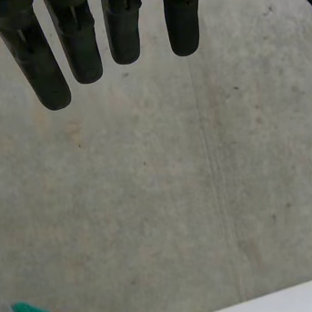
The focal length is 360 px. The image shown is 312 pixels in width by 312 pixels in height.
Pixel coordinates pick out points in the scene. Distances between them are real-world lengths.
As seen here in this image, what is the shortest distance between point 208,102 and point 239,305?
16.11 inches

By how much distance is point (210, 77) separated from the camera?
2.340ft

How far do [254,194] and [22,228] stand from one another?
44.5cm

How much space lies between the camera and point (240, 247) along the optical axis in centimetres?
70.0

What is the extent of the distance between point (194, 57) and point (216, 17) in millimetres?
95

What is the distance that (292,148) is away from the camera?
0.724 metres

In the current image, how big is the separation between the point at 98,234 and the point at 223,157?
28.4cm

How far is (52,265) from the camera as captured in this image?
25.96 inches

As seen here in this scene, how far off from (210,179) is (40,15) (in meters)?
0.437

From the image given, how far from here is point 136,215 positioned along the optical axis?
26.82 inches

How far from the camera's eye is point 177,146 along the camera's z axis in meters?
0.698

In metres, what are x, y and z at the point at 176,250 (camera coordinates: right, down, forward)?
(0.041, 0.184, 0.686)

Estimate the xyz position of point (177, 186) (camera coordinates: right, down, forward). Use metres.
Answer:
(0.043, 0.061, 0.693)

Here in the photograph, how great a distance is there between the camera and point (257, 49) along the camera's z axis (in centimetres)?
72.8

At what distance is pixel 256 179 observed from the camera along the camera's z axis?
0.712m

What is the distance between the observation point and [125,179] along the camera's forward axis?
2.240 ft

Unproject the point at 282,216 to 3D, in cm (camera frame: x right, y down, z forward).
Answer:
(26.2, 12.6, 71.4)

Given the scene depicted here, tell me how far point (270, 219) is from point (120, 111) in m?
0.370
